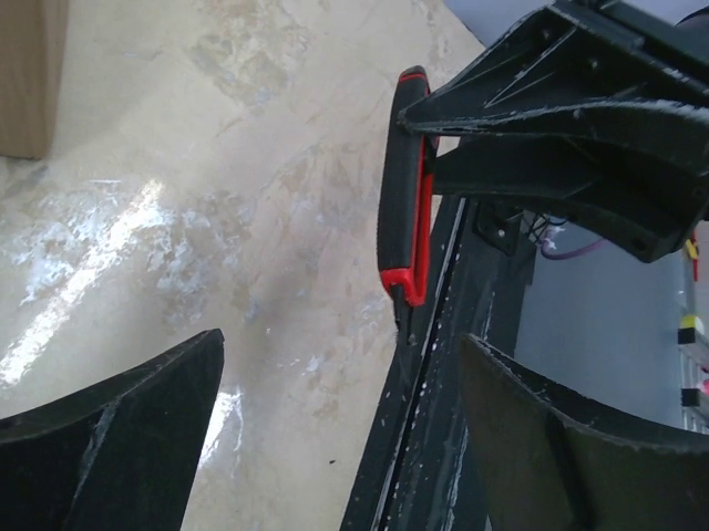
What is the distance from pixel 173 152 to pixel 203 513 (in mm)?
266

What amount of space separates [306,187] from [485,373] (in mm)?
322

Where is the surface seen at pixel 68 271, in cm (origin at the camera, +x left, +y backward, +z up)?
(19.2, -27.9, -0.2)

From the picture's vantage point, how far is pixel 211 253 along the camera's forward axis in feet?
1.104

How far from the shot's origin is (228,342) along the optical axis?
1.070 ft

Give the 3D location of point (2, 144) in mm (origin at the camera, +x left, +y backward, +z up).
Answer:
(219, -261, 76)

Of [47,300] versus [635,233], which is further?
[47,300]

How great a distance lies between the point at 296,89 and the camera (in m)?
0.430

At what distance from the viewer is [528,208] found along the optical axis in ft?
0.704

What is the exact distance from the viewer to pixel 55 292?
10.74 inches

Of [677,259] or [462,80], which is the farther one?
[677,259]

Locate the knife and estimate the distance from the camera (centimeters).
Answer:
[406, 189], 18.0 centimeters

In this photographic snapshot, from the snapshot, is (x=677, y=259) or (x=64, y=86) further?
(x=677, y=259)

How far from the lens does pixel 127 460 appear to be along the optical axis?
3.39 inches

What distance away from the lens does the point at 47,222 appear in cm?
28.0

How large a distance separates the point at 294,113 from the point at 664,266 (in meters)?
0.763

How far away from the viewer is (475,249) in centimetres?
51.3

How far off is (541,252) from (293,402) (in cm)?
40.3
